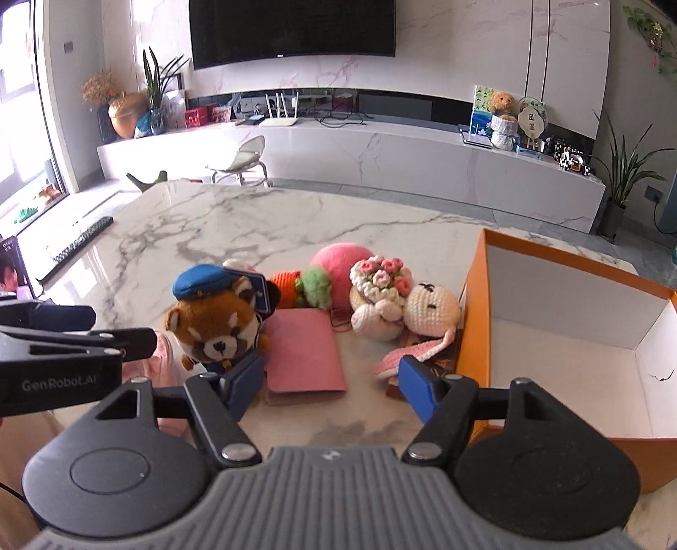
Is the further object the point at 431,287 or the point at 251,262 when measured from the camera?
the point at 251,262

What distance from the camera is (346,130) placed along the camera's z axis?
4.693 feet

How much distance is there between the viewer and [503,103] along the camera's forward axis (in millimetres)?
1205

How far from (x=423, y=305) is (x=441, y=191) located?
1378mm

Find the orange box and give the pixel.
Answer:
[478,321]

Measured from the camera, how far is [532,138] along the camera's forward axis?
1253 mm

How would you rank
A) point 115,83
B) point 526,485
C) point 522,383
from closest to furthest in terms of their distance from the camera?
point 526,485 < point 522,383 < point 115,83

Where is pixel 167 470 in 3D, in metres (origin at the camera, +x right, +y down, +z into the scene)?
(-0.031, 0.034, 0.046)

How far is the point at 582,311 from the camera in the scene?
0.288m

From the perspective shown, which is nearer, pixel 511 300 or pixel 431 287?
pixel 431 287

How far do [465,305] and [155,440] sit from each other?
304 millimetres

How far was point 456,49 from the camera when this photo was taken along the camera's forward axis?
118.7 cm

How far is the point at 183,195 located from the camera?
2.118 feet

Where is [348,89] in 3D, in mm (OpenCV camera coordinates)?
(87, -1088, 1527)

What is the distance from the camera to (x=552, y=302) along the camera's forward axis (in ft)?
0.983

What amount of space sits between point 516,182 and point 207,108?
190.8 centimetres

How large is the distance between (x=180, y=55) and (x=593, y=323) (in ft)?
7.831

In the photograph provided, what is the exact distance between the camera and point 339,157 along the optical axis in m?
1.531
